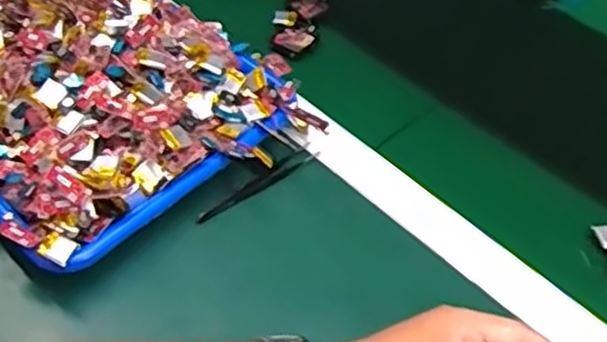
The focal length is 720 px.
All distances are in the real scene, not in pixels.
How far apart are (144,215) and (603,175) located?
0.964 m

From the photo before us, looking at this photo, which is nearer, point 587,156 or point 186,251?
point 186,251

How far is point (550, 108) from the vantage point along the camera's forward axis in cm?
127.0

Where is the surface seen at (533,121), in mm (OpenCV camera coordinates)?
(393, -86, 1285)

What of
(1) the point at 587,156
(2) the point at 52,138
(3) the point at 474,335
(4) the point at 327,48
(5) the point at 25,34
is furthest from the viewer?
(1) the point at 587,156

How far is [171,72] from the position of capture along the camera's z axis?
560 millimetres

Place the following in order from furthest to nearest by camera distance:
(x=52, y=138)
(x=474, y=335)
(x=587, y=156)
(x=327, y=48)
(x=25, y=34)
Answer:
(x=587, y=156)
(x=327, y=48)
(x=25, y=34)
(x=52, y=138)
(x=474, y=335)

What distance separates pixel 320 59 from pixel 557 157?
75.1 cm

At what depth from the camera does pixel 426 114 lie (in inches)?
24.99

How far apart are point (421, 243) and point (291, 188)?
117 mm

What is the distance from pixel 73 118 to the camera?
1.648 feet

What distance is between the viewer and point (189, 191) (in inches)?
20.61

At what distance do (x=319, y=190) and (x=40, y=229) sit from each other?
218mm

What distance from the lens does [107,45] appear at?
555mm

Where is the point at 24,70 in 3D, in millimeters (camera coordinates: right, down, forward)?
(-211, -76, 528)

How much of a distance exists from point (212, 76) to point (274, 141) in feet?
0.244

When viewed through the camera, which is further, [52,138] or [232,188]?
[232,188]

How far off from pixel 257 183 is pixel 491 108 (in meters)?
0.835

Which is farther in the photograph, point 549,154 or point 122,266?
point 549,154

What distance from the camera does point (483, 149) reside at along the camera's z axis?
1.999 feet

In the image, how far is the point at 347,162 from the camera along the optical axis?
591mm

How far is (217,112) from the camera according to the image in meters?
0.565

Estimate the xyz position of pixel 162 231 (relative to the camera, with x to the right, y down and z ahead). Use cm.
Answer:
(-10.2, 4.4, 52.0)
